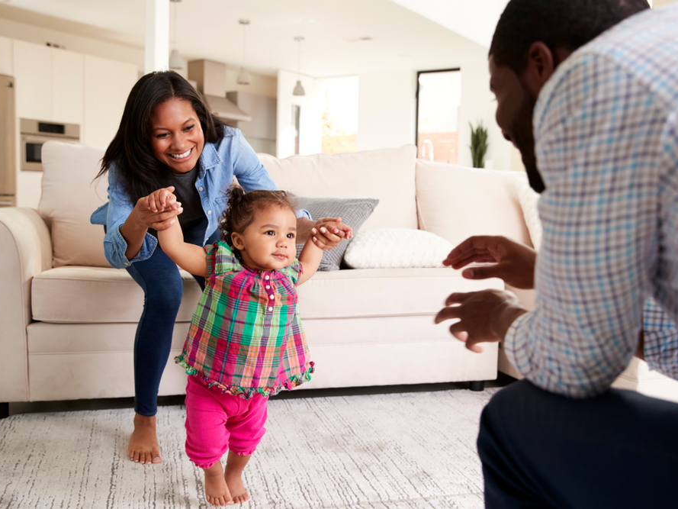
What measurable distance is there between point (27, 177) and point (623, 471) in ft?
20.2

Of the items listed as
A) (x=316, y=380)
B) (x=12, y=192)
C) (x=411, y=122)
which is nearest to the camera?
(x=316, y=380)

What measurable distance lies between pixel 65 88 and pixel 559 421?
6424mm

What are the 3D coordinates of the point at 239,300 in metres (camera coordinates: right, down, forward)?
(-0.24, 0.11, 1.36)

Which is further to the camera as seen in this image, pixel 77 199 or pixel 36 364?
pixel 77 199

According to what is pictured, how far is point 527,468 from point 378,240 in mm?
1603

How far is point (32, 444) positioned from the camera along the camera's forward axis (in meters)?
1.66

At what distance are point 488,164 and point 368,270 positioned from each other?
5.14m

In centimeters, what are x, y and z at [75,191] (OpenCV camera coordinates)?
(-105, -25, 227)

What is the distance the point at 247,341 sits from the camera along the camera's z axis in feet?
4.41

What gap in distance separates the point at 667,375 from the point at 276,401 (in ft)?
4.92

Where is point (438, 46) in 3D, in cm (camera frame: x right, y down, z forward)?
(121, -253, 702)

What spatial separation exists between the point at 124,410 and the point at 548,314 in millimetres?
1724

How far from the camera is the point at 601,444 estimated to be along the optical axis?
63cm

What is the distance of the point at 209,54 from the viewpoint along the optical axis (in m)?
7.40

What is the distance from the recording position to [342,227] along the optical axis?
1.47 meters

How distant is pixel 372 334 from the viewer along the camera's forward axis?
2.12 m

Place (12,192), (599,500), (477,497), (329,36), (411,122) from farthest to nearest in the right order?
(411,122) → (329,36) → (12,192) → (477,497) → (599,500)

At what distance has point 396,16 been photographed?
5.87m

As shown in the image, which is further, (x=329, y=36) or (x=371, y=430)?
(x=329, y=36)

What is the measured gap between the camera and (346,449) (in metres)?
1.67

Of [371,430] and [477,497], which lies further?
[371,430]

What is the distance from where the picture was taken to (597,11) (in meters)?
0.67
